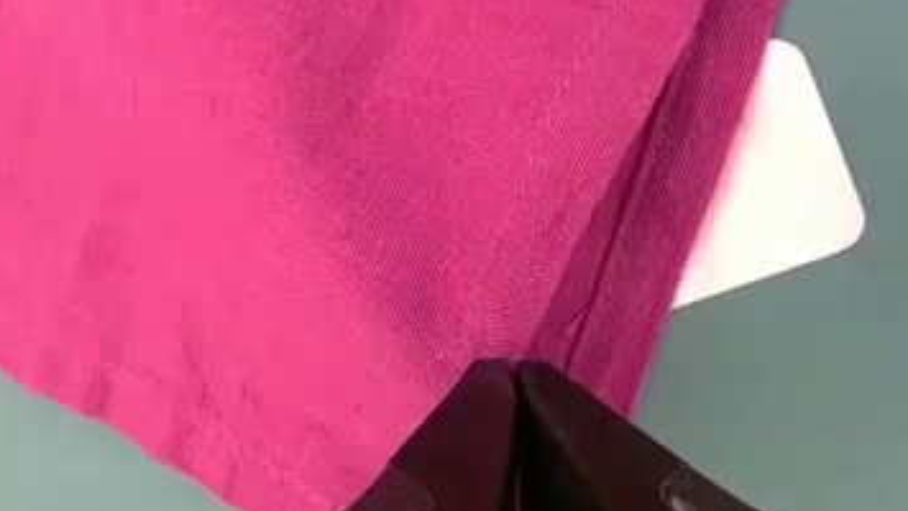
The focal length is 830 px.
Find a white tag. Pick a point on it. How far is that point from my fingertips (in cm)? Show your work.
Where the fingertips would meet: pixel (511, 403), depth ≈ 11.0 cm
White tag: pixel (773, 175), depth ≈ 13.4 cm
Forward = object depth - fingertip depth = 13.4 - 11.0 = 2.4 cm
Right of the fingertips ≈ 4.5 cm
Down from the fingertips ≈ -3.3 cm
Straight-line distance = √(forward² + right² + down²) = √(2.4² + 4.5² + (-3.3)²) = 6.1 cm
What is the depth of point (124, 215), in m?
0.161
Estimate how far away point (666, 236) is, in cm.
13.6
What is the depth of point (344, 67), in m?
0.146
